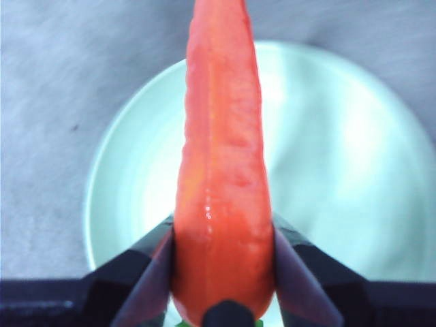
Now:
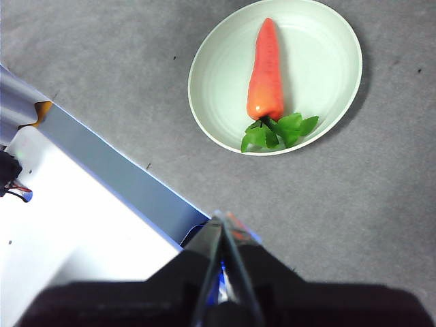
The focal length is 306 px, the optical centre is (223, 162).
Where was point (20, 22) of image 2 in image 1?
out of view
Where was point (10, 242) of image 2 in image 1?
out of view
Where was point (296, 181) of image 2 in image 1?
out of view
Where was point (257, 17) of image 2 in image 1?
hidden
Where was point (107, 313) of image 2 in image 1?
on the gripper
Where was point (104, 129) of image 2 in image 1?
out of view
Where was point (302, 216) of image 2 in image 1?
out of view
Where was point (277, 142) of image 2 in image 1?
out of view
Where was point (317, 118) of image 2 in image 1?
hidden
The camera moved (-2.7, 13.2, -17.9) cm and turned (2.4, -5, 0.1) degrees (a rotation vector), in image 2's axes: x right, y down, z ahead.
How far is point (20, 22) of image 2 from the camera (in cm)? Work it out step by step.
In image 1: out of view, so can't triangulate
Estimated depth ≈ 57.9 cm
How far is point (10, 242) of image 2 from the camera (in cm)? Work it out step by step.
In image 1: out of view, so can't triangulate
Estimated depth ≈ 44.8 cm
